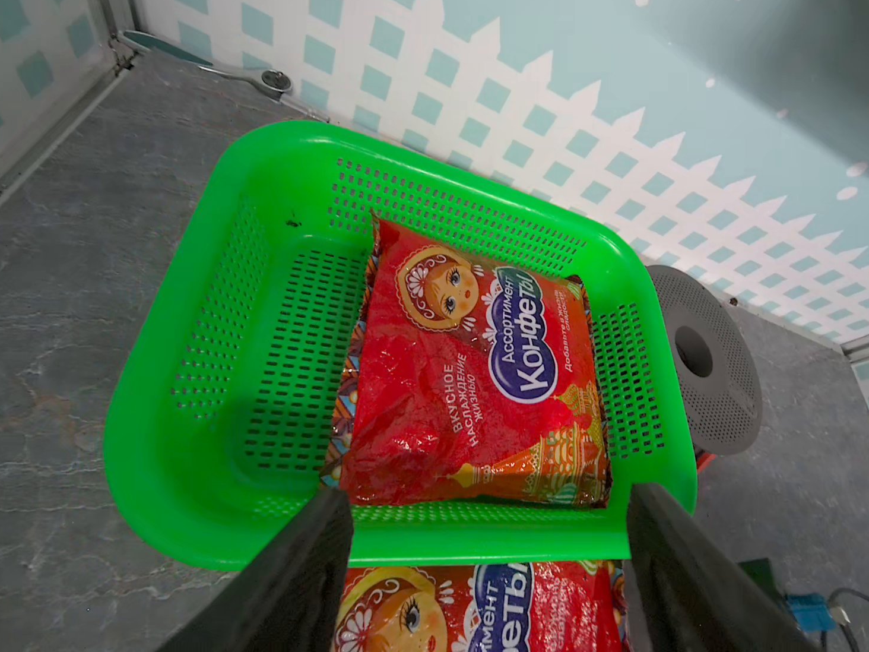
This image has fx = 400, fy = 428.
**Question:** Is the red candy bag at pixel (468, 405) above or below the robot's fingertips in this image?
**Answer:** The red candy bag at pixel (468, 405) appears above the robot's fingertips in the image.

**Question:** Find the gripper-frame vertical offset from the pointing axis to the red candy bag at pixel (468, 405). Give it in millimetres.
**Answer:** You'd move 125 millimetres down.

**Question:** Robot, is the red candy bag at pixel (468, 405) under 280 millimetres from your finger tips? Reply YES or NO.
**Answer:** YES

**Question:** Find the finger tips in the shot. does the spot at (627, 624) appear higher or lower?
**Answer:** The spot at (627, 624) is lower in the shot.

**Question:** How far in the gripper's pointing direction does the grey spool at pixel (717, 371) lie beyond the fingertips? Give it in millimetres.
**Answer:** Close to 281 millimetres.

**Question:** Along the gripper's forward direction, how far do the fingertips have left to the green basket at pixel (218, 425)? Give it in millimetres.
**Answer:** 133 millimetres forward.

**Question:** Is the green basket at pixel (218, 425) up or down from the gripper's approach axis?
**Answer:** Move the gripper down.

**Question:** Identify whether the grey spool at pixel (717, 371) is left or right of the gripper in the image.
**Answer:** Right, no doubt.

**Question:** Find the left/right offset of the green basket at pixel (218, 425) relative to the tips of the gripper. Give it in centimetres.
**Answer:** About 17.4 centimetres to the left, I think.

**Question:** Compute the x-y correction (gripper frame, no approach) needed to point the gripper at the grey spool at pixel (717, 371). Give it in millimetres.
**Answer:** Shift 252 millimetres to the right and 182 millimetres down.

